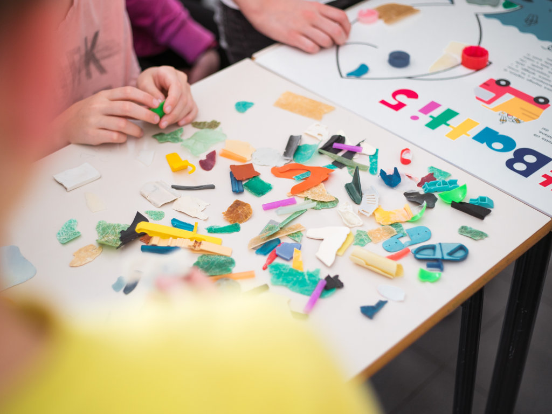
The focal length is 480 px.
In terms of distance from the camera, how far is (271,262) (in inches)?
22.6

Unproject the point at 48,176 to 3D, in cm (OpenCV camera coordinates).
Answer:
(-34, -5, 71)

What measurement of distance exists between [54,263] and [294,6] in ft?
2.30

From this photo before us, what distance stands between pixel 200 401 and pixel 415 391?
0.82m

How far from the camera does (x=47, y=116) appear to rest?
0.25 meters

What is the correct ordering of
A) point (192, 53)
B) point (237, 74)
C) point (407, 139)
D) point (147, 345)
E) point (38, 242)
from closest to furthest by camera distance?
point (147, 345)
point (38, 242)
point (407, 139)
point (237, 74)
point (192, 53)

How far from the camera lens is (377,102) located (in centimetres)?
82

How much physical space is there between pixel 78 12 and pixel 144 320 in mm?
596

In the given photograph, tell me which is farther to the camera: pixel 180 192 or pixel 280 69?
pixel 280 69

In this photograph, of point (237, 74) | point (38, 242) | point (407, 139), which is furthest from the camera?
point (237, 74)

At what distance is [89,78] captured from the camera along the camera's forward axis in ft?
3.05

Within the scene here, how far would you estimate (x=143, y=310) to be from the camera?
529 millimetres

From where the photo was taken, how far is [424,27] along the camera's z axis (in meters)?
1.00

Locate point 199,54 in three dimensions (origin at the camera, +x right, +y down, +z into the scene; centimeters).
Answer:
(-22, -43, 135)

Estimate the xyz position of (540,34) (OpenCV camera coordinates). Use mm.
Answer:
(526, -343, 955)

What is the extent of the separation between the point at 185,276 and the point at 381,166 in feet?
1.07

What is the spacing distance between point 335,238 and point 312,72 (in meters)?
0.43

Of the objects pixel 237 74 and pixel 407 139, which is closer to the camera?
pixel 407 139

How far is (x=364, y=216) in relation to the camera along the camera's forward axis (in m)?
0.63

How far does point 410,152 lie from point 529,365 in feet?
2.46

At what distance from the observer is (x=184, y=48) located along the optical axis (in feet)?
4.36

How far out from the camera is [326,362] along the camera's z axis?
1.54 feet

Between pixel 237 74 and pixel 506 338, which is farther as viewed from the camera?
pixel 237 74
